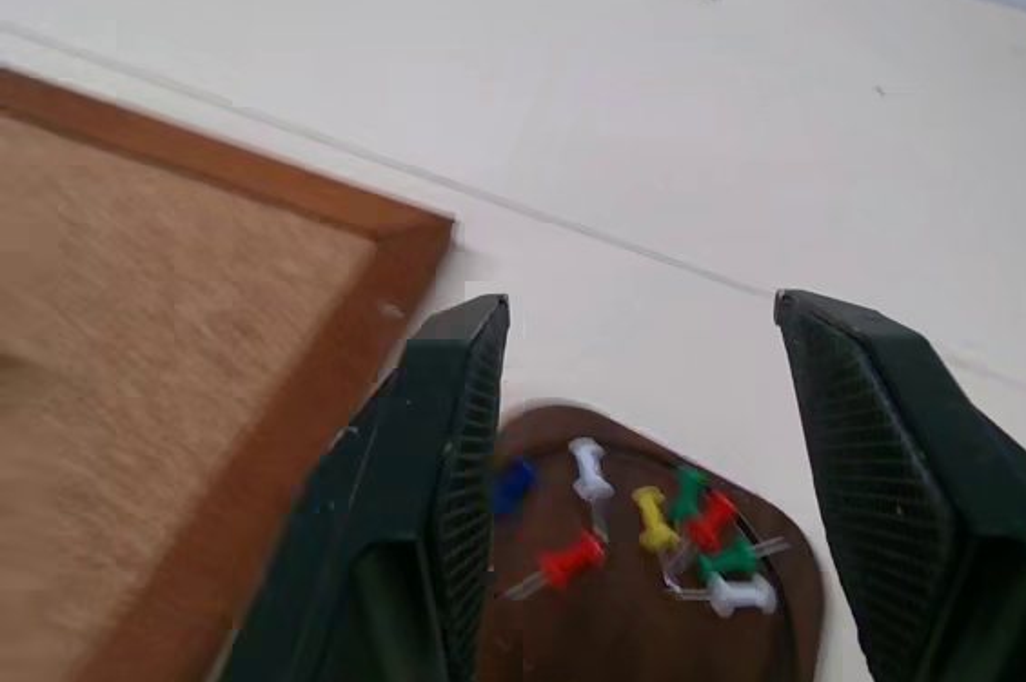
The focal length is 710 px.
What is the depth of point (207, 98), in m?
0.264
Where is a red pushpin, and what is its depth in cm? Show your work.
Location: (558, 565)
Opposite edges: (503, 597), (600, 546)
Size in the image = √((600 - 503)² + (597 - 546)²) = 110 px
Physical size ≈ 2.5 cm
Depth = focal length × physical size / size in the image = 710 × 2.5 / 110 = 16.1 cm
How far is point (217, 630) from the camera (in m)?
0.135
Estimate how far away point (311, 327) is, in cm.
19.0
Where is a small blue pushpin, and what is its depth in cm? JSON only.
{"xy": [518, 477], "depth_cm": 17.5}
